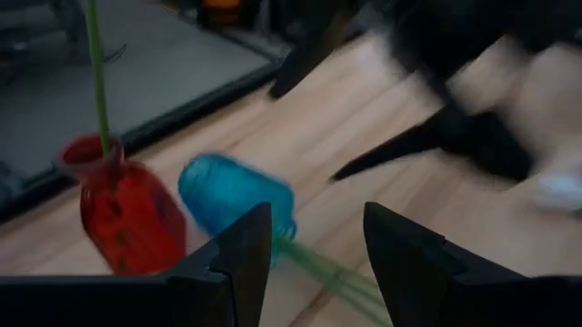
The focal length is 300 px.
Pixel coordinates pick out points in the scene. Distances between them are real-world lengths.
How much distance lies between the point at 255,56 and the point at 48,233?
7.022 ft

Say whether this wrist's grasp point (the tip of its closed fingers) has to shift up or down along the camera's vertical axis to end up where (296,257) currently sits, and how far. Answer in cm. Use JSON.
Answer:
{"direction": "down", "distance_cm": 5.4}

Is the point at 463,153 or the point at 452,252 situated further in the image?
the point at 463,153

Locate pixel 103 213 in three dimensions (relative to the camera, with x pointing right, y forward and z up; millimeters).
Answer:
(-116, 179, -29)

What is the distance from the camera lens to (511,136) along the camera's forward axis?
5.84 inches

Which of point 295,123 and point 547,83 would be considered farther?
point 547,83

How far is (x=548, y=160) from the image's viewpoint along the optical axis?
0.312m

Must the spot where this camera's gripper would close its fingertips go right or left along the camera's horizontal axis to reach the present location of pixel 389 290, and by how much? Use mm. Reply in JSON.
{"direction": "right", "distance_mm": 18}

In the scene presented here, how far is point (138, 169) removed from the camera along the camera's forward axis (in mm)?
198

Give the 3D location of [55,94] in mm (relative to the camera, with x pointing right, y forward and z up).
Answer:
(-1523, 1873, 464)

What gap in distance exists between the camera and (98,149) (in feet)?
0.571

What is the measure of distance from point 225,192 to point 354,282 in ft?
0.385

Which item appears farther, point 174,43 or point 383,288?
point 174,43

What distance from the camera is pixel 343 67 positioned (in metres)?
0.453

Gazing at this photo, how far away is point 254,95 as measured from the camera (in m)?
0.398

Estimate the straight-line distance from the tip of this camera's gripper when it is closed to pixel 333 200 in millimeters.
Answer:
169

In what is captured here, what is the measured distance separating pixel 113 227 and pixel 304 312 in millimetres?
140

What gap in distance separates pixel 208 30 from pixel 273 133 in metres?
2.584

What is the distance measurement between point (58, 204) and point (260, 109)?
0.762 feet

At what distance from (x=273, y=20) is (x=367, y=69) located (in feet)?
7.502

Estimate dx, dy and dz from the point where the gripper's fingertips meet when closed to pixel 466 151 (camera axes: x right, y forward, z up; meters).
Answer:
(0.081, 0.044, 0.027)

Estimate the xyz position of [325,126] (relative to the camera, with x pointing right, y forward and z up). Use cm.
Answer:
(3.8, 35.2, 4.7)

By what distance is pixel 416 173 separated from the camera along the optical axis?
11.81 inches

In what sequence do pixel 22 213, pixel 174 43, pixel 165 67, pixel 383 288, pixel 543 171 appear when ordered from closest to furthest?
pixel 383 288 < pixel 22 213 < pixel 543 171 < pixel 165 67 < pixel 174 43

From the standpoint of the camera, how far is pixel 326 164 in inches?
12.13

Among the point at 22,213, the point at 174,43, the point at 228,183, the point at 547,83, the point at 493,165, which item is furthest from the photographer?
the point at 174,43

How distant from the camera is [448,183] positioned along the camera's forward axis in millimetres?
290
